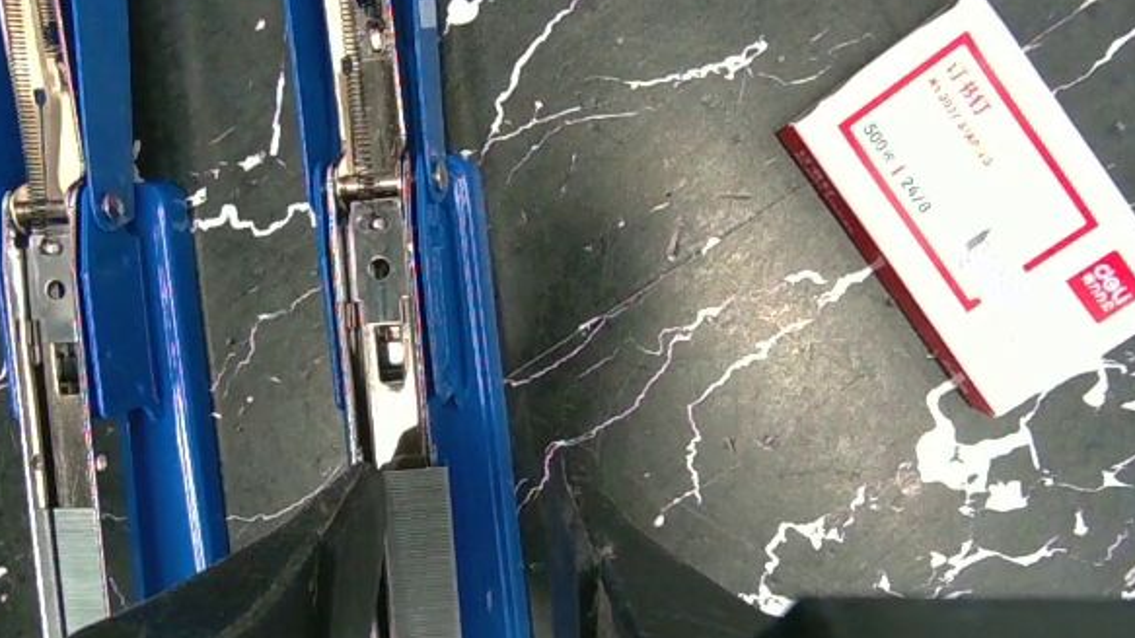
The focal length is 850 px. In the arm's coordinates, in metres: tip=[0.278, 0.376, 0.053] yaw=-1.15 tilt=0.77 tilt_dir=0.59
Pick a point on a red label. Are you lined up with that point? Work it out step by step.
Red label: pixel (1108, 286)
Going straight down, the gripper lands at: (484, 455)
Error right in the image ≈ 0.115 m
Error up in the image ≈ 0.033 m
Image right, in the arm's axes = (cos(yaw), sin(yaw)) = (cos(-1.15), sin(-1.15)) = (0.408, -0.913)
Image up, in the arm's axes = (-sin(yaw), cos(yaw)) = (0.913, 0.408)
Move = error right · image right + error up · image up = 0.115 · (0.408, -0.913) + 0.033 · (0.913, 0.408) = (0.077, -0.092) m
Target = tip + move = (0.278, 0.376) + (0.077, -0.092) = (0.355, 0.284) m
Length of the move = √(0.077² + (-0.092)²) = 0.120 m
Lined up (within 0.02 m)? 0.120 ≥ 0.02, so no
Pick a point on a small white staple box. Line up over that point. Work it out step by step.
Small white staple box: pixel (954, 170)
Going straight down, the gripper lands at: (484, 455)
Error right in the image ≈ 0.087 m
Error up in the image ≈ 0.054 m
Image right, in the arm's axes = (cos(yaw), sin(yaw)) = (cos(-1.15), sin(-1.15)) = (0.408, -0.913)
Image up, in the arm's axes = (-sin(yaw), cos(yaw)) = (0.913, 0.408)
Move = error right · image right + error up · image up = 0.087 · (0.408, -0.913) + 0.054 · (0.913, 0.408) = (0.085, -0.057) m
Target = tip + move = (0.278, 0.376) + (0.085, -0.057) = (0.363, 0.319) m
Length of the move = √(0.085² + (-0.057)²) = 0.102 m
Lined up before moving (within 0.02 m)? 0.102 ≥ 0.02, so no
